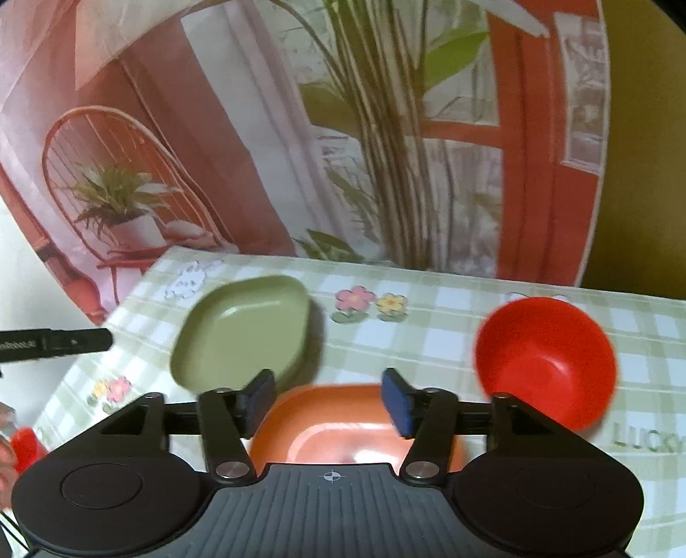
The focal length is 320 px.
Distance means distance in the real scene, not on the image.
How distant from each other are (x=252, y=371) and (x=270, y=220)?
0.759 ft

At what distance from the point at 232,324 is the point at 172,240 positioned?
0.31 m

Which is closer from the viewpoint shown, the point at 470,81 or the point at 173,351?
the point at 470,81

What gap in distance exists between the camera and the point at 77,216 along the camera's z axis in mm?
514

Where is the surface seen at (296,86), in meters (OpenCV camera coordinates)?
(-0.044, -0.195, 0.282)

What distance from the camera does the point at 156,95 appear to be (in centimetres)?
30.4

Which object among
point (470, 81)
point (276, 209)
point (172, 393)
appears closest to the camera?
point (470, 81)

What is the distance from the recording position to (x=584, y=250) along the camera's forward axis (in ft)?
0.93

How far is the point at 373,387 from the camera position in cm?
21.3

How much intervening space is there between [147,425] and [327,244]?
1.309 feet

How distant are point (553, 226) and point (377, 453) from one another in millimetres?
280

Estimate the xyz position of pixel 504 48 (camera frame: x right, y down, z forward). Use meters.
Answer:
(0.136, -0.195, 0.194)

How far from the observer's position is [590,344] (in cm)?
19.6

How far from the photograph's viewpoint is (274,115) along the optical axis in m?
0.31

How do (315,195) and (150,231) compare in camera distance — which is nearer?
(315,195)

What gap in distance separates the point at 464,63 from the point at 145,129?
39.4cm

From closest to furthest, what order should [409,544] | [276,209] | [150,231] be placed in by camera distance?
[409,544] → [276,209] → [150,231]

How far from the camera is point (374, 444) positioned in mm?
213

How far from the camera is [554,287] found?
30.6 cm

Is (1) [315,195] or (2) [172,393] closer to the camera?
(2) [172,393]

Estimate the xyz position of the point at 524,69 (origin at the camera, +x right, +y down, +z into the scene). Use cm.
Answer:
(15.6, -18.0, 19.9)

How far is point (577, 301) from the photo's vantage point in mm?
278

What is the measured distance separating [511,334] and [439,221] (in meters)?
0.16
